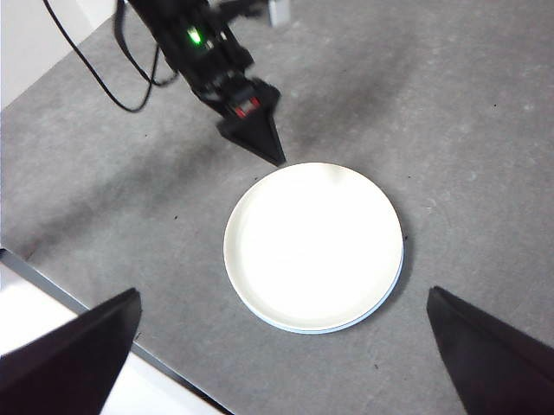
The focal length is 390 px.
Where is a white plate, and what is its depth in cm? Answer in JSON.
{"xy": [312, 243], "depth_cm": 46.6}
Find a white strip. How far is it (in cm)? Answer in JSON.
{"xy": [26, 316], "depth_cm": 49.0}
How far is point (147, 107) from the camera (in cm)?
66.3
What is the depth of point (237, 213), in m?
0.493
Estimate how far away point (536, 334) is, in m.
0.378
